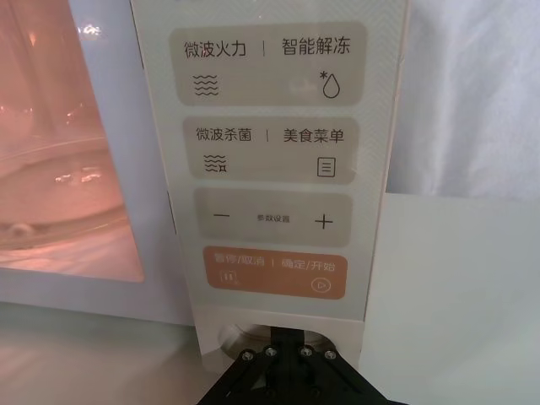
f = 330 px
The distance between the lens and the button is 16 cm.
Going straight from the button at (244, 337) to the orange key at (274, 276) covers 5 cm.
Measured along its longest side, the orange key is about 6 cm.
